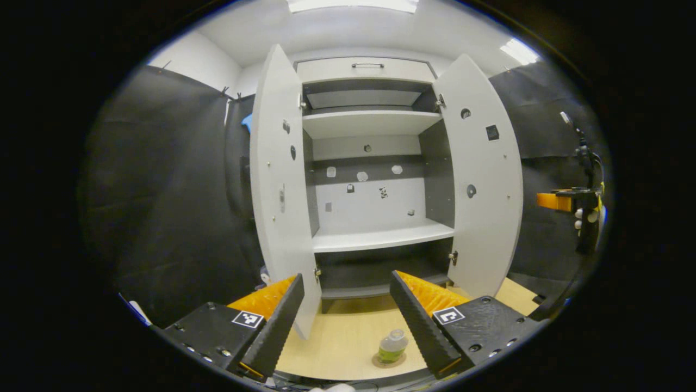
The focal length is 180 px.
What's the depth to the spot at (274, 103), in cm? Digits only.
25.1
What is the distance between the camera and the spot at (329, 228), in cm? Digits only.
73.1
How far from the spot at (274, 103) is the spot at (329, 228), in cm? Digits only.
59.2
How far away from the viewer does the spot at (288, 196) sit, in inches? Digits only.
12.8
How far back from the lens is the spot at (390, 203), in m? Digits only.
0.731
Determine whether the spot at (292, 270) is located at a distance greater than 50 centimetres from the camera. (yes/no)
No
